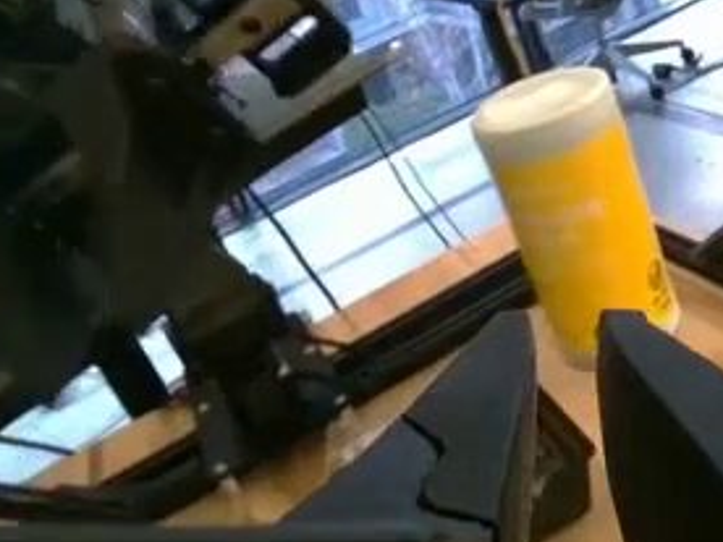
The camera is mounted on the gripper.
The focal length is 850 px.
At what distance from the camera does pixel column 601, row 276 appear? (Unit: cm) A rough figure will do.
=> ~61 centimetres
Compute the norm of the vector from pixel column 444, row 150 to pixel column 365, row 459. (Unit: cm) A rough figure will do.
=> ~367 centimetres
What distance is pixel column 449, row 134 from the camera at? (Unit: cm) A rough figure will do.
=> ~376 centimetres
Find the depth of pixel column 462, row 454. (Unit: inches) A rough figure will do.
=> ~3 inches
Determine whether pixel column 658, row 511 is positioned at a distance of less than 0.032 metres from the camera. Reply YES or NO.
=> NO
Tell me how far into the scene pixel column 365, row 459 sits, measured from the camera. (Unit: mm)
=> ~69 millimetres
